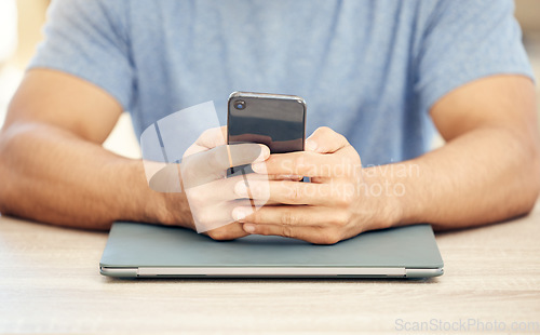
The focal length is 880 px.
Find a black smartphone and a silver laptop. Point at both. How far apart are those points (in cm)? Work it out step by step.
Black smartphone: at (267, 121), depth ≈ 81.8 cm
Silver laptop: at (268, 255), depth ≈ 81.2 cm
Offset in the image plane ≈ 12.4 cm
Depth offset = 81.8 − 81.2 = 0.6 cm
Total distance = √(offset in the image plane² + depth offset²) = √(12.4² + 0.6²) = 12.4 cm
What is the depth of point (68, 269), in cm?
81.5
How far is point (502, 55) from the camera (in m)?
1.070
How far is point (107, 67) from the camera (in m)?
1.143
